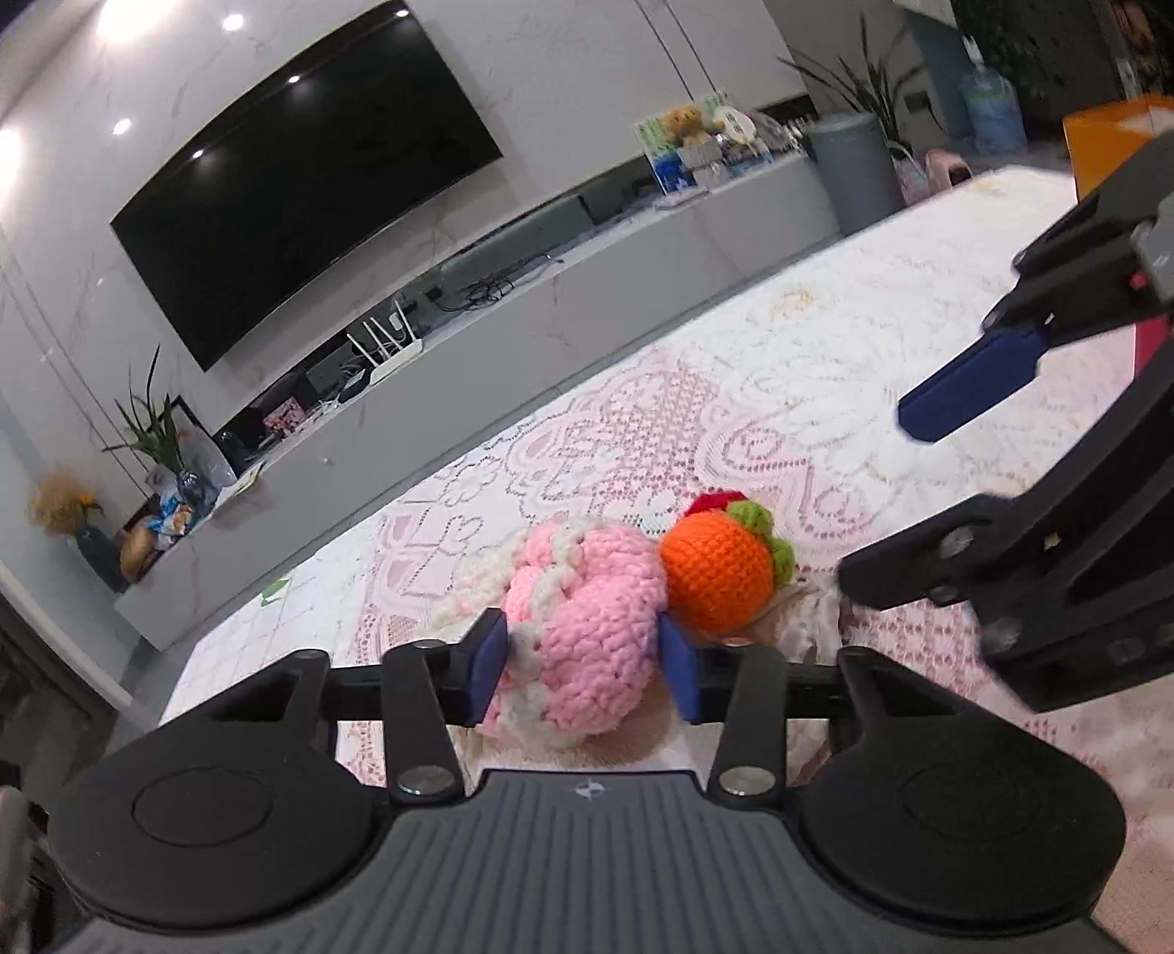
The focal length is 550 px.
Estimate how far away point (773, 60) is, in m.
1.439
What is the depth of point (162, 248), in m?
1.214
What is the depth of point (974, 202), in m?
0.399
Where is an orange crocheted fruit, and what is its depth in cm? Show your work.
Position in the image: (719, 568)
Opposite edges: (708, 511), (728, 631)
Size in pixels = √((728 - 708)² + (631 - 511)²) = 122 px
Actual size ≈ 4.0 cm
Depth = focal length · actual size / size in pixels = 550 · 4.0 / 122 = 18.0 cm
